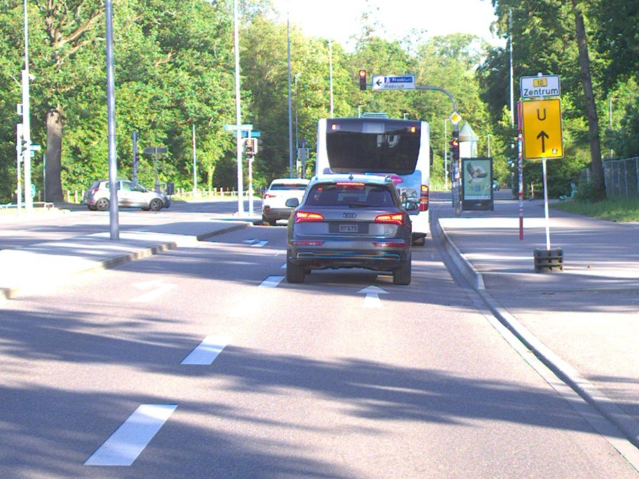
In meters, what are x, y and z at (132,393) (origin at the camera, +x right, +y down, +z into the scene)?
(-1.38, 1.13, 14.46)

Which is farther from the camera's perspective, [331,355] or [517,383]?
[331,355]

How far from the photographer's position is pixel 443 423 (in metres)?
12.8

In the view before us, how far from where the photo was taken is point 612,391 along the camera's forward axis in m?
14.8

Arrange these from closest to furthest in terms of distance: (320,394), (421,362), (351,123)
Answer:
(320,394) → (421,362) → (351,123)

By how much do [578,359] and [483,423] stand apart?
4.83 metres

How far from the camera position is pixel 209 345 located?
18.5 m

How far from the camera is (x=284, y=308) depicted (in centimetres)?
2420

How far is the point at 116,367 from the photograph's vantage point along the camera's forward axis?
53.8 ft

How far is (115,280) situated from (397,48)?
50.2m

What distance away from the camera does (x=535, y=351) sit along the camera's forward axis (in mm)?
18697

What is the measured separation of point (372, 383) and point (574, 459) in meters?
4.24

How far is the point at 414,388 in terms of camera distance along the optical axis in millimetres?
15222

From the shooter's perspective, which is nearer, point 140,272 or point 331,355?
point 331,355

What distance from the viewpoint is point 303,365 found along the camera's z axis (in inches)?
664

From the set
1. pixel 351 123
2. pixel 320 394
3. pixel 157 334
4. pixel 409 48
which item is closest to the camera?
pixel 320 394

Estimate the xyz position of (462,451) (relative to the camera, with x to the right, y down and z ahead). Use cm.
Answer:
(84, 124, 1148)

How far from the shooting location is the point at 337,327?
21.4 m

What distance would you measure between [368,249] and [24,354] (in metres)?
11.6

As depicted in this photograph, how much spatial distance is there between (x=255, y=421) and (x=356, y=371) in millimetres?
3678

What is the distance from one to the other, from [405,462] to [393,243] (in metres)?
17.5

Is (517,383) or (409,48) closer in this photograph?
(517,383)

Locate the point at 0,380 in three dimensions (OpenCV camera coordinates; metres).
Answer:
(-2.47, 1.08, 15.21)
